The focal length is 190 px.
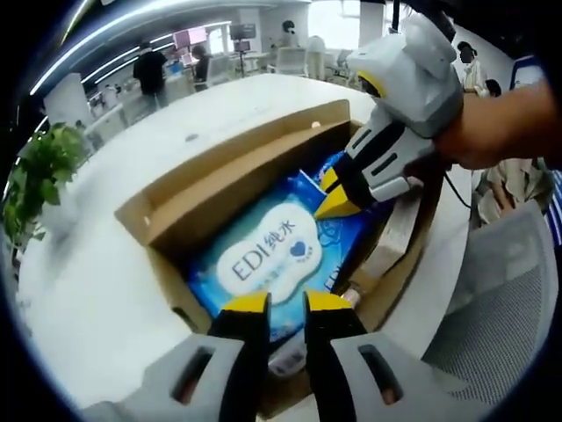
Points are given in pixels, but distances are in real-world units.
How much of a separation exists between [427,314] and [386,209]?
0.141m

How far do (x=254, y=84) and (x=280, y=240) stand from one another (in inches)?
33.45

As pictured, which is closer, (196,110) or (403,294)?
(403,294)

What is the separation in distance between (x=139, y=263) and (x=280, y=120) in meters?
0.357

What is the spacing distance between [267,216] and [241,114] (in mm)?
415

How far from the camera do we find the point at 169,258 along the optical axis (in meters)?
0.138

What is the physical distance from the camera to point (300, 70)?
2.206 meters

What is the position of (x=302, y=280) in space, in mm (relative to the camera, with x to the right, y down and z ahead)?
(13, 64, 159)

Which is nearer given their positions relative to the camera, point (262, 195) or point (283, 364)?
point (283, 364)

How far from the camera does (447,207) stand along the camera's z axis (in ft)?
0.794

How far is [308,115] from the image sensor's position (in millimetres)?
303

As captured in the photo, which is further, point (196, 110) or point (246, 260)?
point (196, 110)

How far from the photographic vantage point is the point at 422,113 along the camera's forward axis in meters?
0.080

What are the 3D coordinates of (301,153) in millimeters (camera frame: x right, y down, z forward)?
(16, -64, 203)

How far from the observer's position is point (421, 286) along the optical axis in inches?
6.70

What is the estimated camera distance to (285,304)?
15.0 cm

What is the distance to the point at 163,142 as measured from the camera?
0.413 m

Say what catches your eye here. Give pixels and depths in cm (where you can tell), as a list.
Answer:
- blue soft wipes pack (269,255): 16.8 cm
- mesh chair (491,316)
- potted plant (35,177)
- open cardboard shoe box (228,177)
